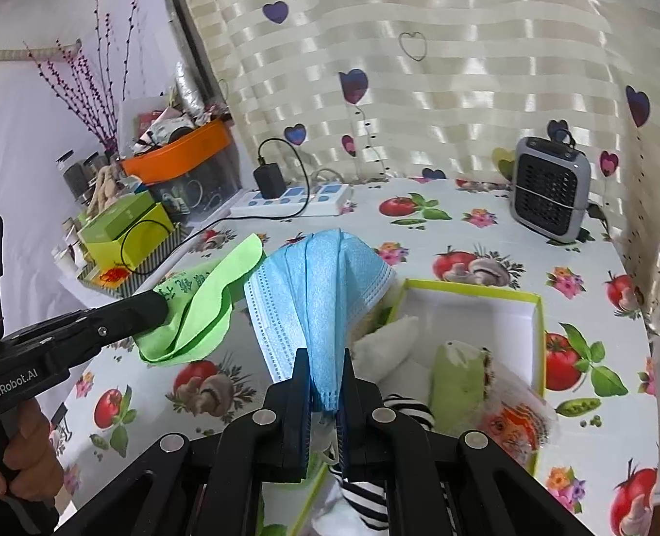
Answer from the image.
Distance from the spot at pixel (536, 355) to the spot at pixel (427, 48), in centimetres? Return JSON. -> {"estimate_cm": 44.7}
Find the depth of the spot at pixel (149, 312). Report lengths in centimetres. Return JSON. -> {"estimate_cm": 13.2}
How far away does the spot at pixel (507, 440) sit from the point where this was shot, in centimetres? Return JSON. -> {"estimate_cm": 15.2}
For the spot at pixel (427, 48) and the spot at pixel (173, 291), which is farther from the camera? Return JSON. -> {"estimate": "spot at pixel (427, 48)"}
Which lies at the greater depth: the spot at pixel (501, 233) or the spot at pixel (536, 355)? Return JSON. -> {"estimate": "spot at pixel (501, 233)"}
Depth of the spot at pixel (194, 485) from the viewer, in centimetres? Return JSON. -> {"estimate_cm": 5.8}
